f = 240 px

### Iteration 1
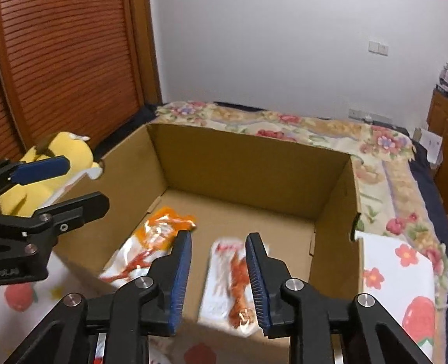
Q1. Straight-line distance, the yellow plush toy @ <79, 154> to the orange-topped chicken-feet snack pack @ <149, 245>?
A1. They're about 0.516 m apart.

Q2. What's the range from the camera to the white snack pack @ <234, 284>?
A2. The white snack pack @ <234, 284> sits about 0.255 m away.

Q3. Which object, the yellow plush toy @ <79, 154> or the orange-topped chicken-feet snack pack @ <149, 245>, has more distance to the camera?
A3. The yellow plush toy is the farther one.

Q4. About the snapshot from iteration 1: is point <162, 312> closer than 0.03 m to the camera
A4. nope

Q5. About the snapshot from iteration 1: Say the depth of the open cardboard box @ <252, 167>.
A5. 0.338 m, roughly.


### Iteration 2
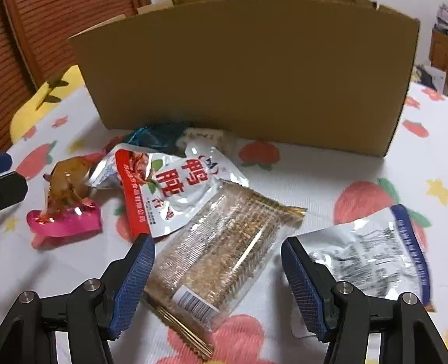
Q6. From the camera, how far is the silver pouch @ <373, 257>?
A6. Maybe 0.102 m.

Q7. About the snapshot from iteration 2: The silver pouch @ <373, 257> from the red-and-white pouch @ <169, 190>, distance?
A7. Roughly 0.134 m.

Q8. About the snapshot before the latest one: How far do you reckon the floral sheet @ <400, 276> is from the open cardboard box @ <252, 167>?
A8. Straight line: 0.276 m.

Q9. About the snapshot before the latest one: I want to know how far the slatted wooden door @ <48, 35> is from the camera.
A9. 0.576 m from the camera.

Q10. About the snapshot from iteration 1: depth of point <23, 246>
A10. I'd say 0.088 m.

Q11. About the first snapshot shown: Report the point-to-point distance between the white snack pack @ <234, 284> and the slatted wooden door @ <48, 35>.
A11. About 0.975 m apart.

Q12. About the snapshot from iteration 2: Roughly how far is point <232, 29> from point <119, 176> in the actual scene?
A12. The distance is about 0.130 m.

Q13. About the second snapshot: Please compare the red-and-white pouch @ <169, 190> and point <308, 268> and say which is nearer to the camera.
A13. Point <308, 268> is nearer.

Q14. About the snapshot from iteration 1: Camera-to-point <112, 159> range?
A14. I'd say 0.300 m.

